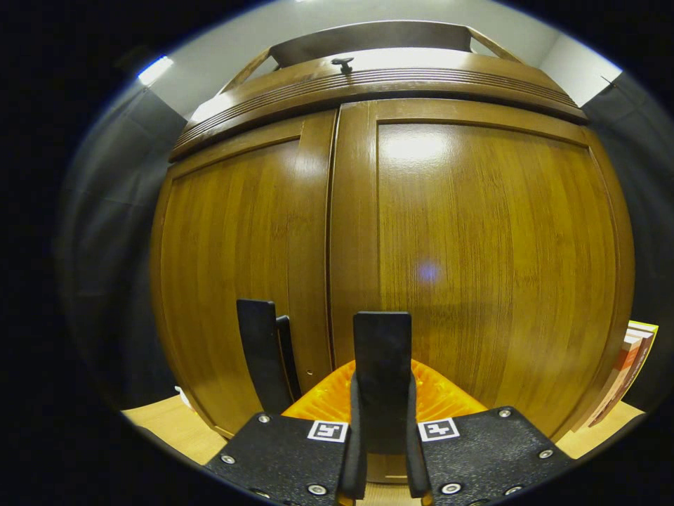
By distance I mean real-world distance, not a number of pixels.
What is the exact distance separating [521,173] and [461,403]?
18.2 cm

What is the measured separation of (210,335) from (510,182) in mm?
325

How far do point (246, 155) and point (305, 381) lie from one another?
9.64 inches

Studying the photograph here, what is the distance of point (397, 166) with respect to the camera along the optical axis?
0.154 metres

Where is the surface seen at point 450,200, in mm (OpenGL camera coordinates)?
(78, 43, -139)

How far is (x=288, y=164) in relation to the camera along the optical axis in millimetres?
184

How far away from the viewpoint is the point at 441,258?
0.451ft

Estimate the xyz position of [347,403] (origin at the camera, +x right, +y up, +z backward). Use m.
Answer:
(0.001, -0.079, -0.083)

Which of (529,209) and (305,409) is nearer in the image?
(305,409)

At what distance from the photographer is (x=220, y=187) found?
0.213 metres

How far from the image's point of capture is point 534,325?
10.7 cm

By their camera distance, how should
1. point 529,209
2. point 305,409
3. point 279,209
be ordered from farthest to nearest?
point 279,209, point 529,209, point 305,409

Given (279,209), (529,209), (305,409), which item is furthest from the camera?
(279,209)

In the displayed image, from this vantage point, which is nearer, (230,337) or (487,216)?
(487,216)

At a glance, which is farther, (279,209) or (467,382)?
(279,209)

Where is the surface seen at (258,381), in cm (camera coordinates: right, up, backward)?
(-5.8, -9.5, -12.1)

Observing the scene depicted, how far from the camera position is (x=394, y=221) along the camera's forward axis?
15.0 centimetres

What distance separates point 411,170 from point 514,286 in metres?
0.122

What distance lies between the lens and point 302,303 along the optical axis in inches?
6.46

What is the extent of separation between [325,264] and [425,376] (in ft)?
0.350

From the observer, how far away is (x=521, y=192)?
0.120 meters

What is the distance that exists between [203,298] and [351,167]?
0.681 ft

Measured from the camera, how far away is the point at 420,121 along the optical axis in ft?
0.485
